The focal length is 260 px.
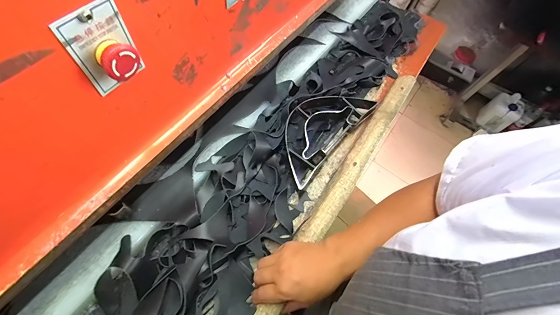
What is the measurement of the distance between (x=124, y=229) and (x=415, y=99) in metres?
2.048

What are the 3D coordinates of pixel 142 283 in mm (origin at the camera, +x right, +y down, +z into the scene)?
(-212, 194, 409)

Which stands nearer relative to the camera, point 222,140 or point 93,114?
point 93,114

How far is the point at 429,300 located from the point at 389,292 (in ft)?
0.116

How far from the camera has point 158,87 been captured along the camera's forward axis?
36.4cm

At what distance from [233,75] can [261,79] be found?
100mm

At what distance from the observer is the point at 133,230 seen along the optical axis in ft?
1.365

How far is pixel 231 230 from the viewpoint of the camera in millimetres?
452

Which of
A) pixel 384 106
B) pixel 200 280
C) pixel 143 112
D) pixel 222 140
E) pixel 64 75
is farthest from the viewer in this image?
pixel 384 106

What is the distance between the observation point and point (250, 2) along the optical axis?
1.390 feet

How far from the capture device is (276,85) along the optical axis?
0.577 m

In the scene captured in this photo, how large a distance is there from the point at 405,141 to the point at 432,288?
1780 mm

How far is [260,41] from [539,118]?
2191 mm

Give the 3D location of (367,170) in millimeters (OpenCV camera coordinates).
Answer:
(571, 87, 1724)

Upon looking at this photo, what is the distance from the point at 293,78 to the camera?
594mm

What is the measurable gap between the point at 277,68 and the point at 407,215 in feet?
1.339

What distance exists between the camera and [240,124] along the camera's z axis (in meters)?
0.523

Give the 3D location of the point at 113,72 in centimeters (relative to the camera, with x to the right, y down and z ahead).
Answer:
(-16.6, -8.5, 26.4)

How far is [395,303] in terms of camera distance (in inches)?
8.70

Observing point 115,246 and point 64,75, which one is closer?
point 64,75

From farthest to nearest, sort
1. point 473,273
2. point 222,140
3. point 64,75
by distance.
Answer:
point 222,140, point 64,75, point 473,273

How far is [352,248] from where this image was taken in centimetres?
35.4

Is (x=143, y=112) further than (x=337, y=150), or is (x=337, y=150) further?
(x=337, y=150)
